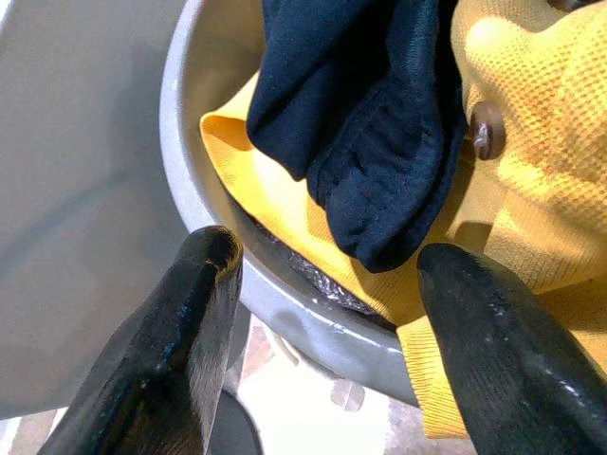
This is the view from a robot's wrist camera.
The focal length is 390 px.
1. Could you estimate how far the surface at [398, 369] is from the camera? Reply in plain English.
I'd say 113 millimetres.
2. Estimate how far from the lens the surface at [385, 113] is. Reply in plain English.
Approximately 115 millimetres.
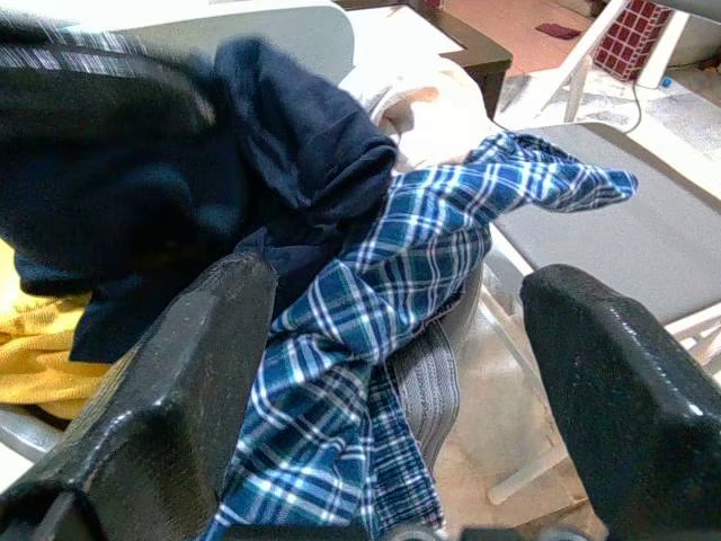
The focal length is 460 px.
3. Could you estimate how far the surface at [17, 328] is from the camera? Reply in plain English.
I'd say 223 millimetres.
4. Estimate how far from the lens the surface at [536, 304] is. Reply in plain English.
Approximately 98 millimetres.
